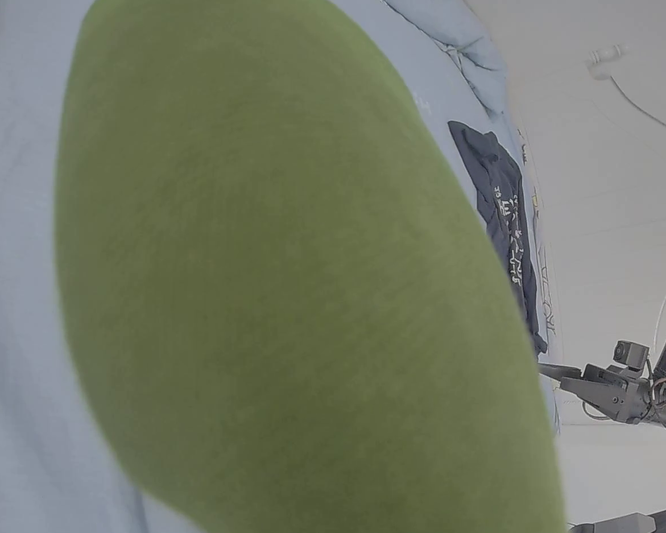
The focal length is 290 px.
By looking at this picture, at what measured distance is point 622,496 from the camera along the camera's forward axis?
16.24 inches

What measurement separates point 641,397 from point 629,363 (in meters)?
0.044

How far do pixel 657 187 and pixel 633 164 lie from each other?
11.4 centimetres

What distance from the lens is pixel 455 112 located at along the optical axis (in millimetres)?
565

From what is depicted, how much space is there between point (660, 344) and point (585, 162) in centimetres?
66.3

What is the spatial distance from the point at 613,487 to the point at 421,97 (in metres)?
1.141

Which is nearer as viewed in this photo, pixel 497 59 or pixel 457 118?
pixel 457 118

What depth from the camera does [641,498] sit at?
1.195 feet

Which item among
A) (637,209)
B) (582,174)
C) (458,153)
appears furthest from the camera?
(582,174)

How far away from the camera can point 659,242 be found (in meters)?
0.532

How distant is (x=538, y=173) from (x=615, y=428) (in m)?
0.927

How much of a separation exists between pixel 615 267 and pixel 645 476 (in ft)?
2.157

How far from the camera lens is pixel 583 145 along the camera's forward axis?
78.5cm

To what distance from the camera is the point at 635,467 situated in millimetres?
419

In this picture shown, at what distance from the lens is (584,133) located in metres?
0.788

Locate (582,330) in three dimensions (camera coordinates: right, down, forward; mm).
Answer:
(760, 177, 678)

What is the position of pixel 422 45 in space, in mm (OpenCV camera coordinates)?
(162, -475, 535)

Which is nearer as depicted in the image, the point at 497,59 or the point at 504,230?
the point at 504,230

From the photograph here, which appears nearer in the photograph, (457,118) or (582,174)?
(457,118)

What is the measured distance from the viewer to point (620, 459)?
46.3 cm

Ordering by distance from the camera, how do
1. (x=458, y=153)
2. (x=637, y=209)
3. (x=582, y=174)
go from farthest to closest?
1. (x=582, y=174)
2. (x=637, y=209)
3. (x=458, y=153)

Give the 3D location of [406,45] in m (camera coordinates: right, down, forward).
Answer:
(0.117, -0.422, 0.483)

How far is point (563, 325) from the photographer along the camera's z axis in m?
0.732
